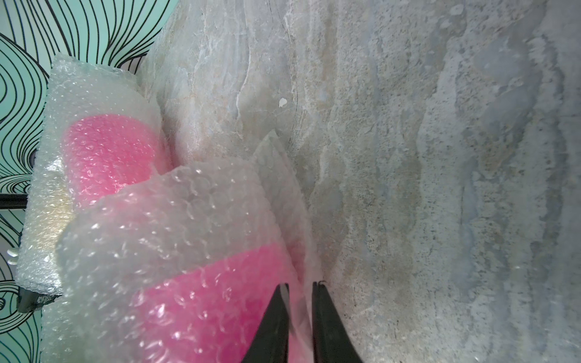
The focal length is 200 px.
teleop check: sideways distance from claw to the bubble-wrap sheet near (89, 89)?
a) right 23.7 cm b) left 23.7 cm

b

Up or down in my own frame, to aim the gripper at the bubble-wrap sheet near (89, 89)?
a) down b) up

b

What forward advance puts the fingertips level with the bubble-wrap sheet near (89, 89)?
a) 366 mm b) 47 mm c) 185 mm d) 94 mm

c

